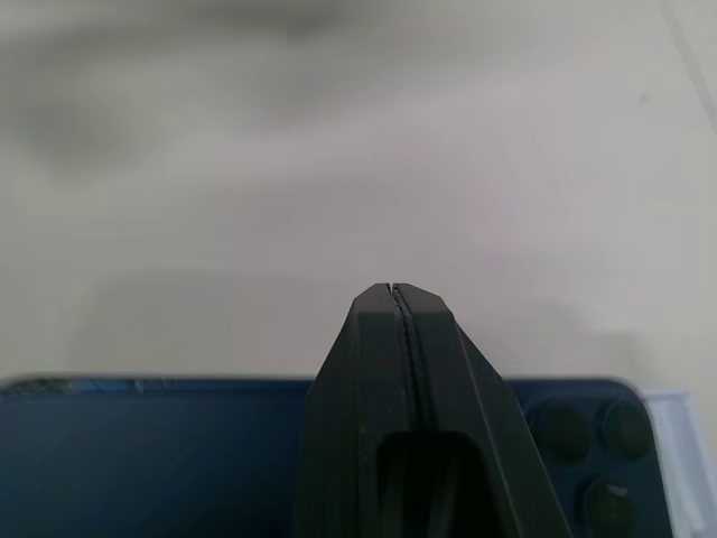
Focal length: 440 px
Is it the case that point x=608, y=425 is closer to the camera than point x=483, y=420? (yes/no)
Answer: no
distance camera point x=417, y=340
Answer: around 7.0 cm
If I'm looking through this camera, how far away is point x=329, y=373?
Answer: around 6.8 cm
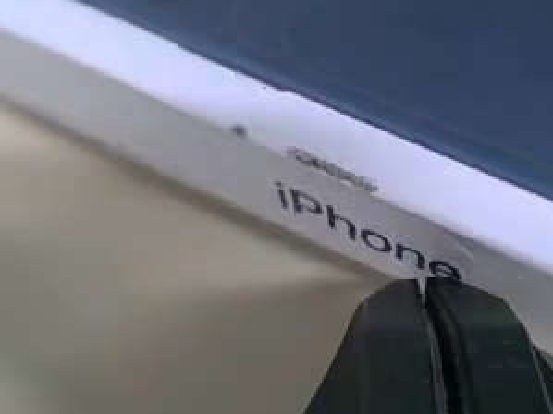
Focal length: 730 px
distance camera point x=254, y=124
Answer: around 9.0 cm
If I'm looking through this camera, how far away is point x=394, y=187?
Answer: around 8.5 cm
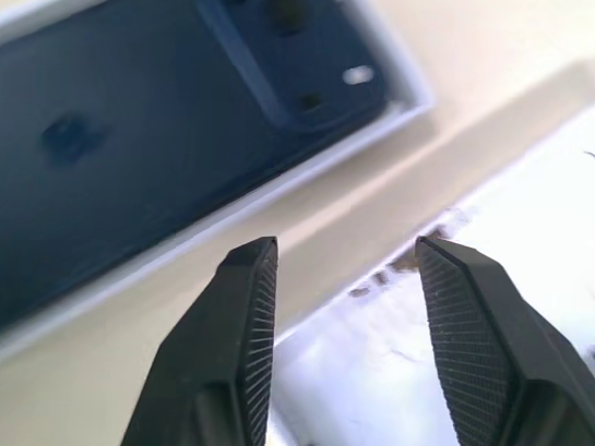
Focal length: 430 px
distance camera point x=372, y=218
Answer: around 16.6 cm
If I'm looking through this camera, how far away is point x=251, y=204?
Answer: around 15.1 cm
